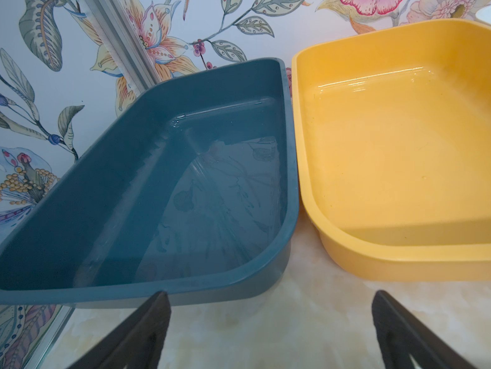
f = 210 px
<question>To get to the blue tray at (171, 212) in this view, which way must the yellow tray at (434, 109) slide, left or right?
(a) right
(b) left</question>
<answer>(b)</answer>
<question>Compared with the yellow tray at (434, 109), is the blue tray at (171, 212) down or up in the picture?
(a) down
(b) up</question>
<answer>(a)</answer>
